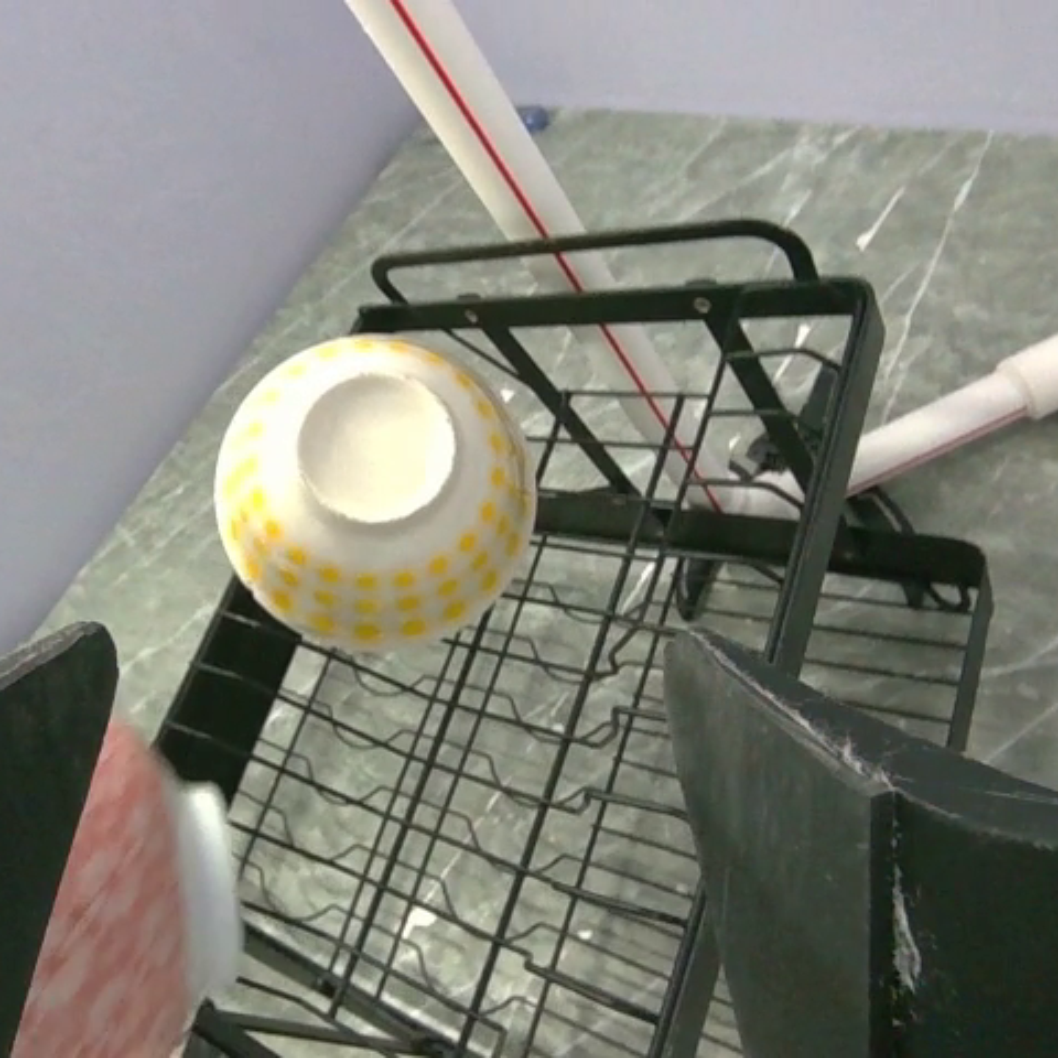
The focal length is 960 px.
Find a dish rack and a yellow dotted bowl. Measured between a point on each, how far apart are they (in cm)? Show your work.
Dish rack: at (391, 732), depth ≈ 60.5 cm
Yellow dotted bowl: at (378, 474), depth ≈ 31.1 cm
Offset in the image plane ≈ 14.8 cm
Depth offset = 60.5 − 31.1 = 29.4 cm
Straight-line distance = √(offset in the image plane² + depth offset²) = √(14.8² + 29.4²) = 32.9 cm
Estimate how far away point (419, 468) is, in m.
0.311
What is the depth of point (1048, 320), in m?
0.503
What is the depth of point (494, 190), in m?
0.319
